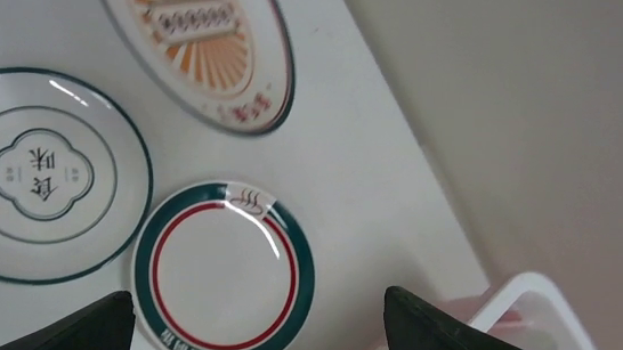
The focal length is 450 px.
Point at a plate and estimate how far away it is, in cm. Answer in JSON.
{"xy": [29, 171], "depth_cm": 36.7}
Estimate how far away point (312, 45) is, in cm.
52.1
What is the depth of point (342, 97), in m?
0.53
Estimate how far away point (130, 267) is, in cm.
39.0
